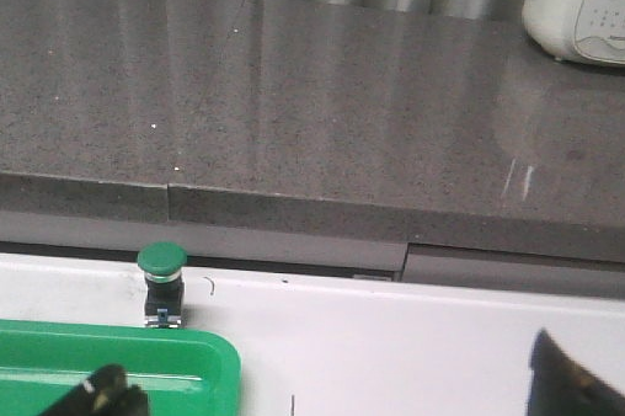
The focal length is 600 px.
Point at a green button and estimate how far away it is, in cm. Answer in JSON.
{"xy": [161, 259], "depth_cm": 48.4}
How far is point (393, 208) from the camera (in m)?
0.549
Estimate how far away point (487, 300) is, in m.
0.601
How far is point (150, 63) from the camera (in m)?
0.741
